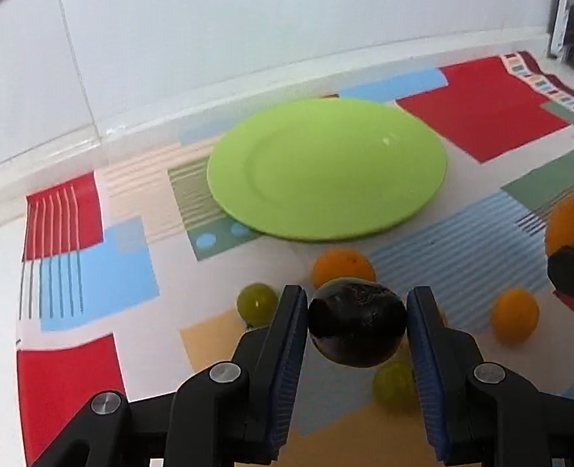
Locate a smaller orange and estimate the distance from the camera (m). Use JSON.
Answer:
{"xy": [515, 314], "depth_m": 0.209}

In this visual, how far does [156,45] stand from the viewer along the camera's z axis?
1.166ft

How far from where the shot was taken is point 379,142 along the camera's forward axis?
0.384 m

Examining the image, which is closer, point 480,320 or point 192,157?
point 480,320

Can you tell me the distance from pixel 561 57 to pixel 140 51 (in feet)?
2.171

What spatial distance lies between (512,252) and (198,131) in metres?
0.326

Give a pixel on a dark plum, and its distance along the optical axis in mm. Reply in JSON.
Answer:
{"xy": [356, 322], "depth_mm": 108}

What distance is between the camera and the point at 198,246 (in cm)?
32.1

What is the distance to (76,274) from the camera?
310 millimetres

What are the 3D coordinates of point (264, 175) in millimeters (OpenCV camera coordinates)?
(-21, -53, 369)

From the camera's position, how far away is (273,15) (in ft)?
1.251

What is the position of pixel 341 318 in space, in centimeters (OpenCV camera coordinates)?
(1.4, 2.4, 10.9)

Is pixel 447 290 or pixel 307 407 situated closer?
pixel 307 407

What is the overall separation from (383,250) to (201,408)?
24.1 centimetres

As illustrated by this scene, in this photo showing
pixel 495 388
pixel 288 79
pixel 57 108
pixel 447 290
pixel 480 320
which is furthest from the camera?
pixel 288 79

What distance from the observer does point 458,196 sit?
32.5 centimetres

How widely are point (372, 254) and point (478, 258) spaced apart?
0.080 meters

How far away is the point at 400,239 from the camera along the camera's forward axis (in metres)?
0.301

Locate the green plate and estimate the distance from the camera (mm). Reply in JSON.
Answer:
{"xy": [327, 169], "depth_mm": 366}

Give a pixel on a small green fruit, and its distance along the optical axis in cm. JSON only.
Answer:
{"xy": [256, 303], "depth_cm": 24.8}

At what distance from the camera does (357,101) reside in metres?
0.426
